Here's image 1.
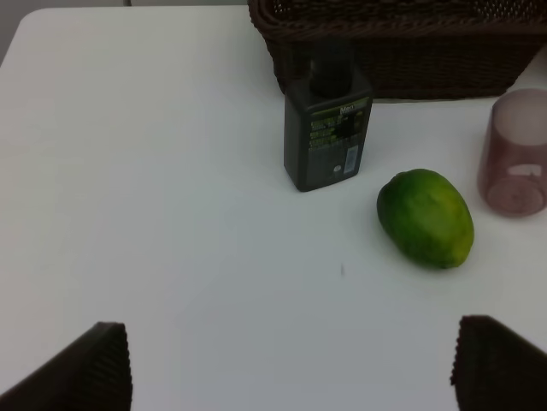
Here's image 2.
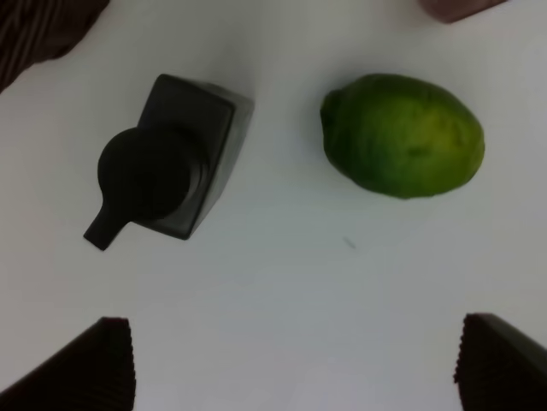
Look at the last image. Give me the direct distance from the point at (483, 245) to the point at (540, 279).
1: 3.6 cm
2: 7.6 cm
1
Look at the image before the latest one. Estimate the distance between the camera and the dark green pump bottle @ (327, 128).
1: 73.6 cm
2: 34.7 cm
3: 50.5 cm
2
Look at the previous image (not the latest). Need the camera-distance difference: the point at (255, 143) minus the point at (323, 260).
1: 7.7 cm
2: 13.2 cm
1
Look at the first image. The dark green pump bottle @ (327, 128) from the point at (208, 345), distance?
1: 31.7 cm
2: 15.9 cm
2
